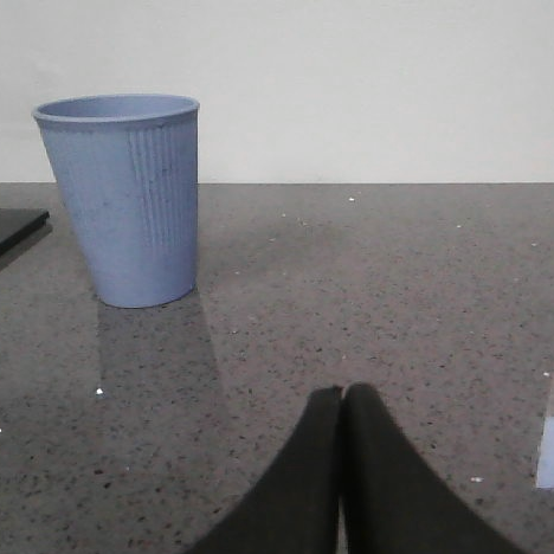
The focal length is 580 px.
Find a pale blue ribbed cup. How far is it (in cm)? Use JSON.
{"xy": [126, 199], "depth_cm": 29.5}
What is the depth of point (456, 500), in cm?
7.0
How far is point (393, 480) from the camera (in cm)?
7.5
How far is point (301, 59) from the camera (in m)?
0.513
